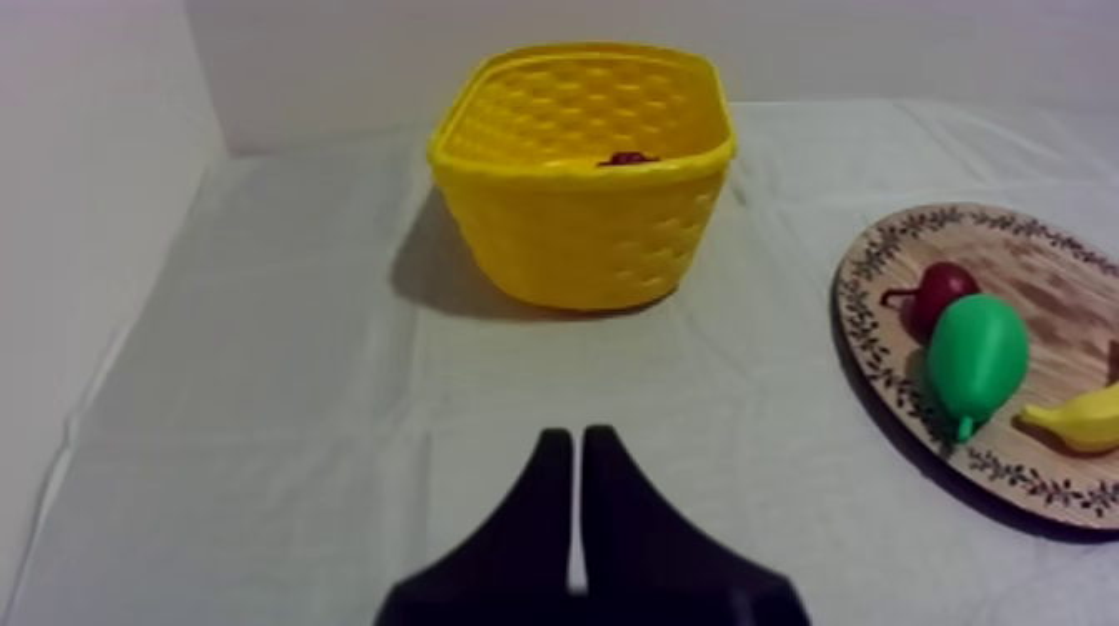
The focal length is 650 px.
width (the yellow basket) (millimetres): 171
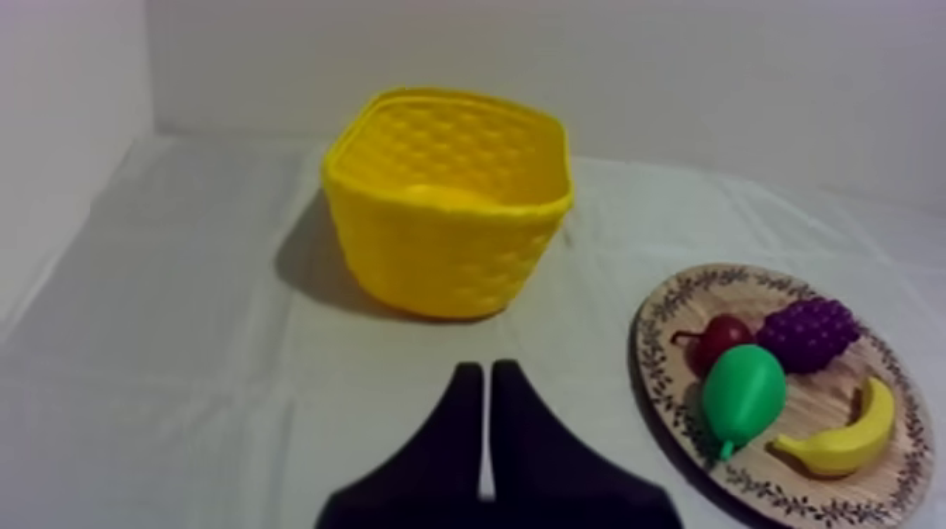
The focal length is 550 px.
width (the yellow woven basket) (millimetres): 173
